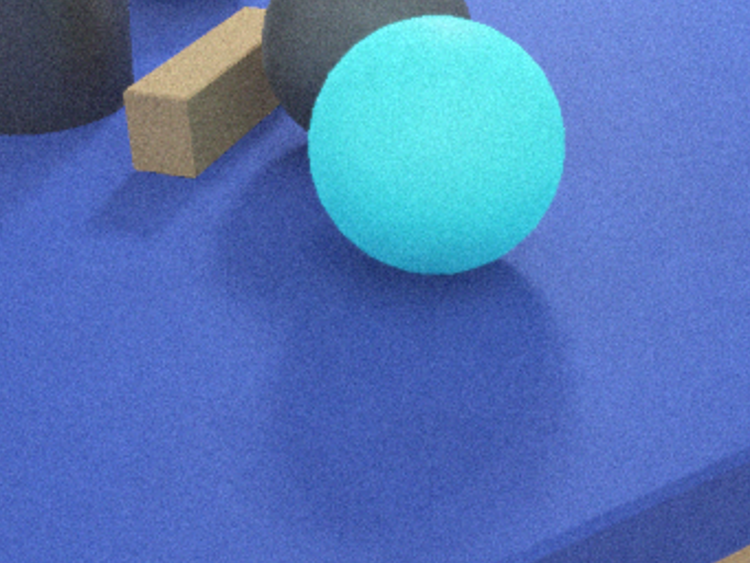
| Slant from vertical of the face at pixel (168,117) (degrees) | 0 |
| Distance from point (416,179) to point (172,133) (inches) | 4.6 |
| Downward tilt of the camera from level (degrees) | 30 |
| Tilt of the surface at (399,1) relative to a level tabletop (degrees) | 50 |
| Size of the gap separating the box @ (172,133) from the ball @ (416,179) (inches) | 2.2 |
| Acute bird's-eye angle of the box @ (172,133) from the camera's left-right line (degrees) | 69 |
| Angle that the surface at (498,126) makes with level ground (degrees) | 63 |
